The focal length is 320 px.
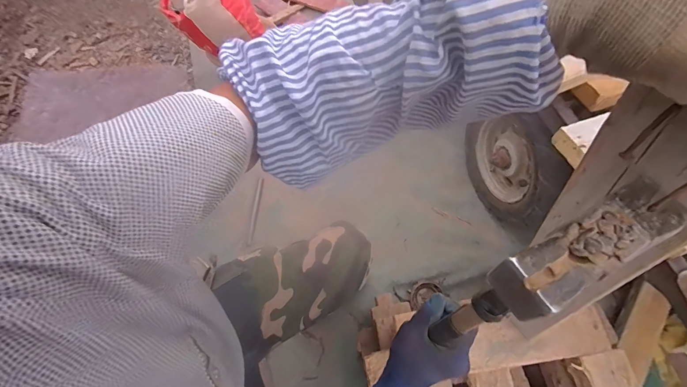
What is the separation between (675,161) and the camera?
0.634ft

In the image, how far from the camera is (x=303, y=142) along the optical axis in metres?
0.27

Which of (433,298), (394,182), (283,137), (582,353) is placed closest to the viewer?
(283,137)

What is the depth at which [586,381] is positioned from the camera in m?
0.59

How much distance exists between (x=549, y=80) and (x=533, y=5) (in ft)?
0.16

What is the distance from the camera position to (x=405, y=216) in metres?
1.08

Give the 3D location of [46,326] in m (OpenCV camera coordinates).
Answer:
(-0.140, 0.063, 0.153)

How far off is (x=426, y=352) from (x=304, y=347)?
64.5 centimetres

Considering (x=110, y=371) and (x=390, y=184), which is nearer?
(x=110, y=371)

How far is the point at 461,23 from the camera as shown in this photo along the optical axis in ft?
0.54

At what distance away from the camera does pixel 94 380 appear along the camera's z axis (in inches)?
6.85

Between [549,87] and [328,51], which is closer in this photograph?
[549,87]

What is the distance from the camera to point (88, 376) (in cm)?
17.1

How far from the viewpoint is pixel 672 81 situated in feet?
0.46

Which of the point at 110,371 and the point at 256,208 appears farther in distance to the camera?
the point at 256,208

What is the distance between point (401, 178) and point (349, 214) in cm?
22.0

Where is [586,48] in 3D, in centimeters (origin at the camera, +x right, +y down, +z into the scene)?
(11.7, -7.0, 15.6)

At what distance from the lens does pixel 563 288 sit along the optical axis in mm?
149

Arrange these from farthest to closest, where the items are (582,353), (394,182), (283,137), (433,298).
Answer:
(394,182) → (582,353) → (433,298) → (283,137)

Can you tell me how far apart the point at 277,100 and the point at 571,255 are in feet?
0.68

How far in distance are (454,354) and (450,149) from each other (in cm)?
80.3

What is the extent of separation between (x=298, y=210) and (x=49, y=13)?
1.67 meters

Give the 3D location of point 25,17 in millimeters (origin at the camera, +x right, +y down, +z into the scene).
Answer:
(-1579, -876, 1608)
